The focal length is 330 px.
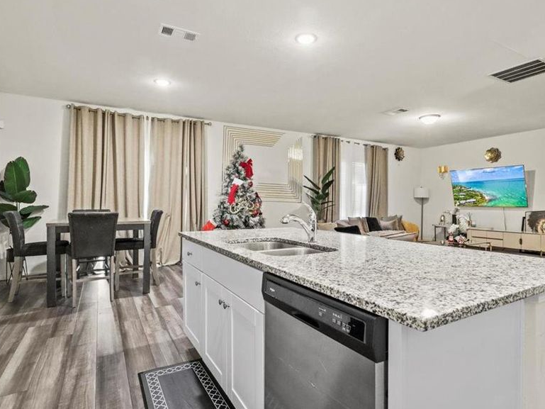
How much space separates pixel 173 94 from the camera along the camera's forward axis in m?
4.43

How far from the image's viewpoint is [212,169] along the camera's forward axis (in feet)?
19.5

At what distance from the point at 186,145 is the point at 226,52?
2.67 metres

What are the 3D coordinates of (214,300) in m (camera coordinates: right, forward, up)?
(-0.31, 1.83, -0.52)

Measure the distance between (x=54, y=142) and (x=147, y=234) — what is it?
2264 millimetres

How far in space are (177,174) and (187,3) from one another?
3436 millimetres

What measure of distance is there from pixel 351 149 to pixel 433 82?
368cm

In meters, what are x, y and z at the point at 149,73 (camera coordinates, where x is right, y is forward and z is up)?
(-1.34, 3.69, 1.43)

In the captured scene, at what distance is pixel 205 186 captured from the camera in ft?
18.8

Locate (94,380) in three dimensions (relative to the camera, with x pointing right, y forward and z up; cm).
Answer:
(-103, 199, -102)

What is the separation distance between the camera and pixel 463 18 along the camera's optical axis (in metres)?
2.45

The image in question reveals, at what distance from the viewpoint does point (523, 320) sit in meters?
0.95

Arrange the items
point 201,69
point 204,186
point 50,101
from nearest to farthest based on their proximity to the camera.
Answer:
1. point 201,69
2. point 50,101
3. point 204,186

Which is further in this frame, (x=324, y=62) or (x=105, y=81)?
(x=105, y=81)

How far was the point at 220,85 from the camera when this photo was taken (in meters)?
4.04

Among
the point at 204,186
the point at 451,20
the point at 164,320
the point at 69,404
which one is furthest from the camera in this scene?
the point at 204,186

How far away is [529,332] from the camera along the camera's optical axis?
96cm

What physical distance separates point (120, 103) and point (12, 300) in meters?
2.83

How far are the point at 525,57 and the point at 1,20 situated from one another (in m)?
4.57

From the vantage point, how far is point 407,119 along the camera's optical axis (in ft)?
18.3

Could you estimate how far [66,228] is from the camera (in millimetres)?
3555

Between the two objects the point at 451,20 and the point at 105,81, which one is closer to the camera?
the point at 451,20

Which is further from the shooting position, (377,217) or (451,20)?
(377,217)
